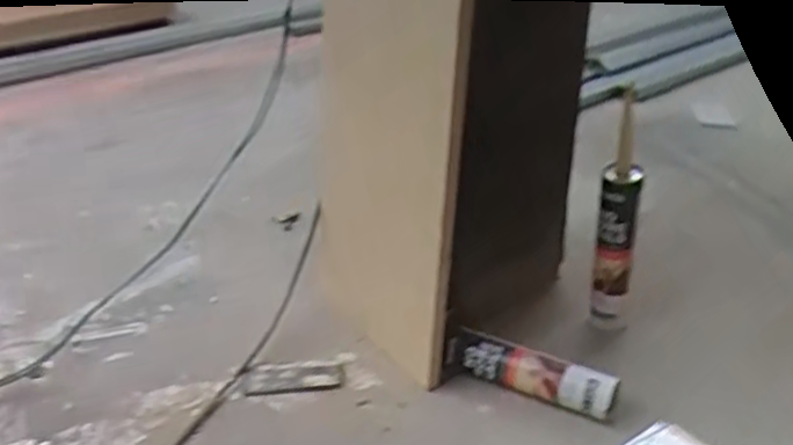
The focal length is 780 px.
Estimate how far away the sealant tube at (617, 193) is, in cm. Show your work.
Endpoints: (633, 87), (599, 328)
True size: about 28.1 cm
Size in the image = sqrt((633 - 599)^2 + (328 - 87)^2) = 243 px
Distance = focal length * true size / size in the image = 780 * 28.1 / 243 = 90.2 cm
